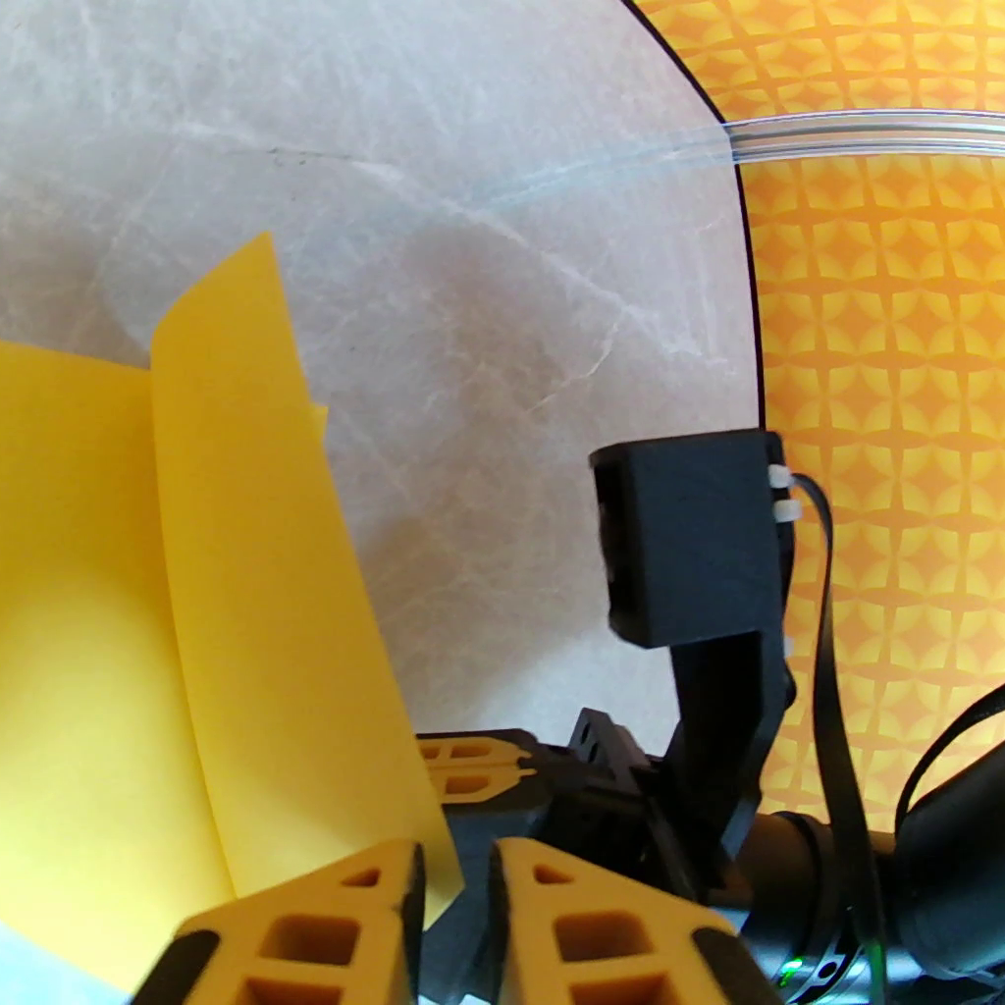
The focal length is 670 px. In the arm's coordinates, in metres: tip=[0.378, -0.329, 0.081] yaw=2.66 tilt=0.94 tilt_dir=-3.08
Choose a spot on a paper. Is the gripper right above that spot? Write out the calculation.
Paper: pixel (59, 730)
Spot straight below the gripper: (342, 806)
Offset right in the image ~ -0.029 m
Offset up in the image ~ 0.006 m
Image right, in the arm's axes = (cos(yaw), sin(yaw)) = (cos(2.66), sin(2.66)) = (-0.886, 0.463)
Image up, in the arm's axes = (-sin(yaw), cos(yaw)) = (-0.463, -0.886)
Move = offset right * image right + offset up * image up = -0.029 * (-0.886, 0.463) + 0.006 * (-0.463, -0.886) = (0.023, -0.019) m
Goal = tip + move = (0.378, -0.329) + (0.023, -0.019) = (0.401, -0.348) m
Distance to move = sqrt(0.023**2 + (-0.019)**2) = 0.030 m
Lined up (within 0.02 m)? 0.030 >= 0.02, so no
